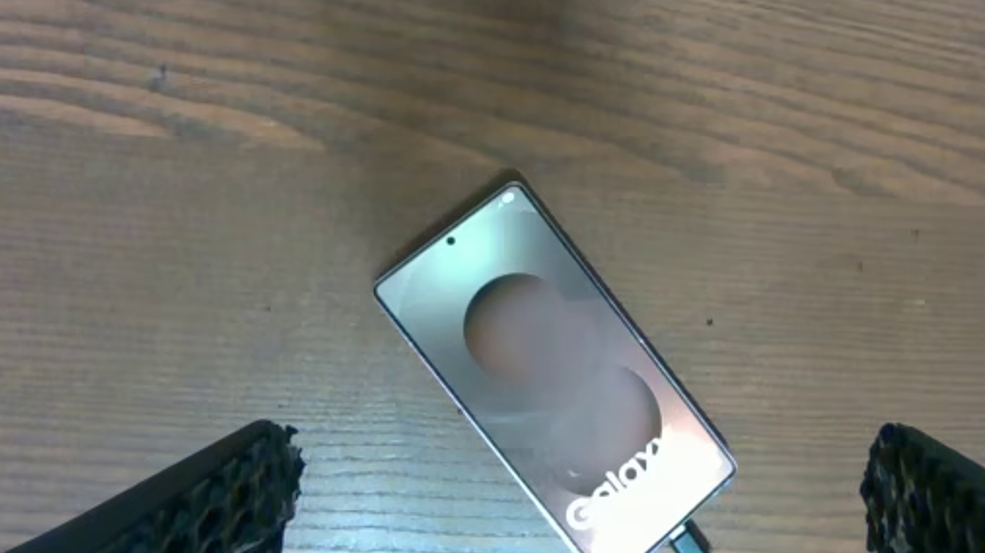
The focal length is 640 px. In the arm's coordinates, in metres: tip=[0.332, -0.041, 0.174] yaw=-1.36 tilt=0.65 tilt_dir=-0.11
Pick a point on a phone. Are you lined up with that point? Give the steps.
Phone: pixel (553, 374)
Going straight down, the gripper lands at: (486, 379)
Error right in the picture ~ 0.029 m
Error up in the picture ~ 0.001 m
Picture right, in the arm's axes = (cos(yaw), sin(yaw)) = (cos(-1.36), sin(-1.36)) = (0.209, -0.978)
Picture up, in the arm's axes = (-sin(yaw), cos(yaw)) = (0.978, 0.209)
Move = error right * picture right + error up * picture up = 0.029 * (0.209, -0.978) + 0.001 * (0.978, 0.209) = (0.007, -0.028) m
Goal = tip + move = (0.332, -0.041) + (0.007, -0.028) = (0.339, -0.069) m
Distance to move = sqrt(0.007**2 + (-0.028)**2) = 0.029 m
Lined up (within 0.02 m)? 0.029 >= 0.02, so no
